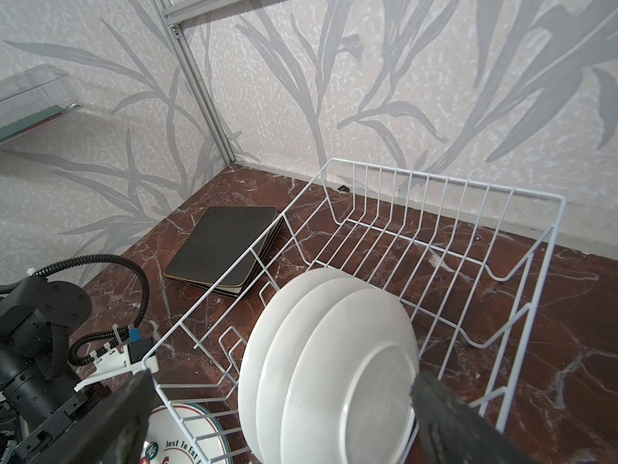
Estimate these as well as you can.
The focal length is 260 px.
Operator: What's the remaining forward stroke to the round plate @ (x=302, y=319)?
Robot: 0.110 m
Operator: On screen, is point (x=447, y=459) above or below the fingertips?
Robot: below
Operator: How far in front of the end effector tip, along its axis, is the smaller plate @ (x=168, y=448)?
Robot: 0.134 m
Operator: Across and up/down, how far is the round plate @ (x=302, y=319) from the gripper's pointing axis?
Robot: right by 0.023 m, down by 0.078 m
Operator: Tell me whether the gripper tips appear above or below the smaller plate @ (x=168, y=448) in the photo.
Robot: above
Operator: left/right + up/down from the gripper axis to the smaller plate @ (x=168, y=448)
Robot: left by 0.147 m, down by 0.316 m
